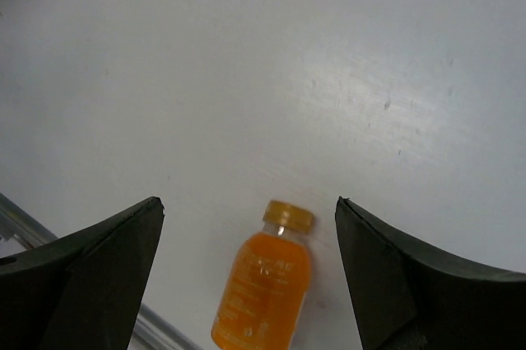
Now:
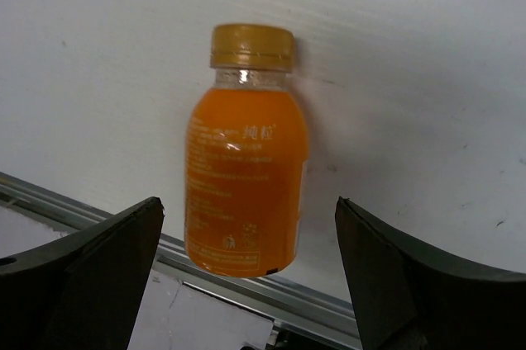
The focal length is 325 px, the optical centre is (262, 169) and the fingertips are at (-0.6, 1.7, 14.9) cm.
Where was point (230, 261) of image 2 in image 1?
[244, 346]
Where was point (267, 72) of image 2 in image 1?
[294, 231]
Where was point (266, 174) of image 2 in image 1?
[282, 292]
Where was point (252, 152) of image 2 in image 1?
[277, 275]
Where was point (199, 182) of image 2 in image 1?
[240, 286]
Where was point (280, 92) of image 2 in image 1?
[299, 245]
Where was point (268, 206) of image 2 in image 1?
[278, 313]
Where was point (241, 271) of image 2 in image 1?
out of view
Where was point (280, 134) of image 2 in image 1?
[295, 270]
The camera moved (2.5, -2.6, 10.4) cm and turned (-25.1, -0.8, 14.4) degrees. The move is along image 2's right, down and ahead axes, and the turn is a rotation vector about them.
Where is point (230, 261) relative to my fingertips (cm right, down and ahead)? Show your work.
Same point in image 1: (244, 346)
Lens distortion: small
Corrected for the turn = (244, 346) rotated by (25.1, 0.8, -14.4) degrees = (273, 189)
Parallax in y = 189 − 261 = -72 px
Pixels from centre = 189 − 169 = 20 px
Depth = (focal length × move down − pixels from centre × move ahead) ÷ parallax = (325 × (-2.6) − 20 × 10.4) ÷ (-72) = (-845 − 208) ÷ (-72) = -1053 ÷ (-72) = 14.6 cm
Right of the camera = (x − centre x) × depth ÷ focal length = (230 − 262) × 14.6 ÷ 325 = -1.4 cm
Down from the camera = (y − centre y) × depth ÷ focal length = (261 − 169) × 14.6 ÷ 325 = 4.1 cm
From the fingertips = (right, down, depth) − fingertips = (-1.4, 4.1, 14.6) − (-0.6, 1.7, 14.9) = (-0.8, 2.4, -0.3) cm
Between the fingers? maybe
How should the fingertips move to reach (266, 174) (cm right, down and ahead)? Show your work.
Same point in image 1: (282, 292)
Lens distortion: small
Corrected for the turn = (282, 292) rotated by (25.1, 0.8, -14.4) degrees = (296, 137)
Parallax in y = 137 − 174 = -37 px
Pixels from centre = 137 − 169 = -32 px
Depth = (focal length × move down − pixels from centre × move ahead) ÷ parallax = (325 × (-2.6) − (-32) × 10.4) ÷ (-37) = (-845 − (-332.8)) ÷ (-37) = -512.2 ÷ (-37) = 13.8 cm
Right of the camera = (x − centre x) × depth ÷ focal length = (266 − 262) × 13.8 ÷ 325 = 0.2 cm
Down from the camera = (y − centre y) × depth ÷ focal length = (174 − 169) × 13.8 ÷ 325 = 0.2 cm
From the fingertips = (right, down, depth) − fingertips = (0.2, 0.2, 13.8) − (-0.6, 1.7, 14.9) = (0.8, -1.5, -1.1) cm
Between the fingers? maybe
